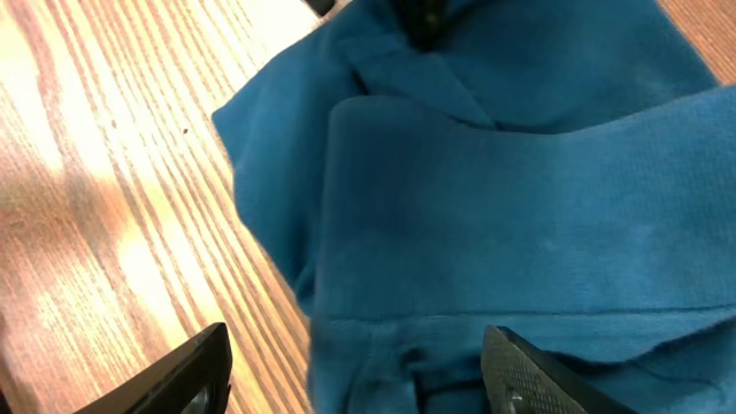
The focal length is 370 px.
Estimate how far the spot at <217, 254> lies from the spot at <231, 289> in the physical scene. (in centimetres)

2.0

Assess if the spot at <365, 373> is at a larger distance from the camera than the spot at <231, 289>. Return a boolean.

False

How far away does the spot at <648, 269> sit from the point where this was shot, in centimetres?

16.3

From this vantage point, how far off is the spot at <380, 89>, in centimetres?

18.7

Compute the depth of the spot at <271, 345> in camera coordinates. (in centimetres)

19.7

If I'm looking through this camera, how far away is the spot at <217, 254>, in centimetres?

20.4

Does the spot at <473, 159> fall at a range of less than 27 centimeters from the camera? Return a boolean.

True

